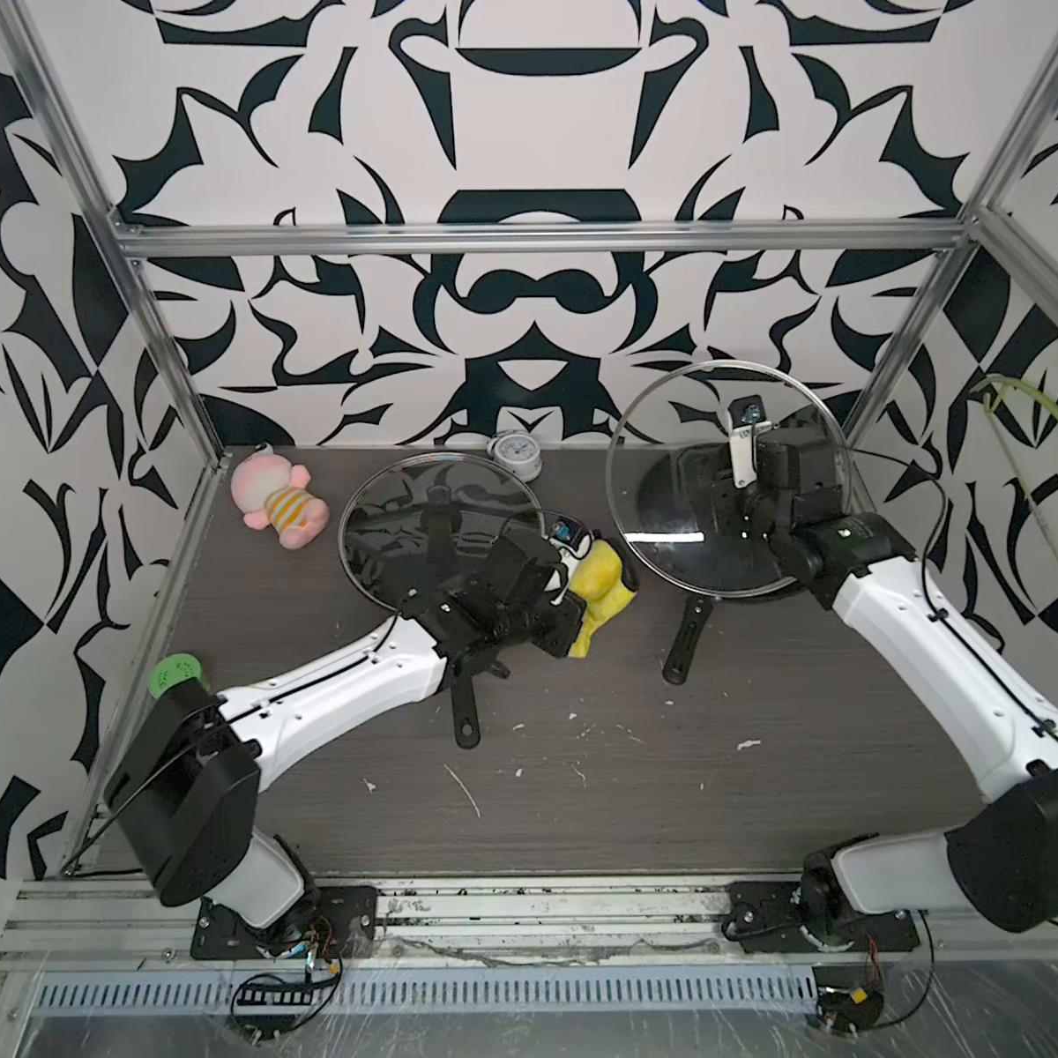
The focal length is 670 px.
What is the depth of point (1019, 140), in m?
0.839
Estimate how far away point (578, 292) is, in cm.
103.7
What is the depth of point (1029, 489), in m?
0.843
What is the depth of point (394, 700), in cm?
54.1
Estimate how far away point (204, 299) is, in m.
1.035
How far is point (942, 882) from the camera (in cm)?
52.1
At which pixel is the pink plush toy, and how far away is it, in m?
(273, 492), 1.080 m
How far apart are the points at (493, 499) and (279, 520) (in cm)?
37.6
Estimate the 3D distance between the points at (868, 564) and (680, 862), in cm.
46.3
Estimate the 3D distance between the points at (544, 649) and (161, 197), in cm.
79.6
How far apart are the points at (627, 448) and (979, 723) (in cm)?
85.9
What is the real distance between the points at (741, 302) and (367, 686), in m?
0.862
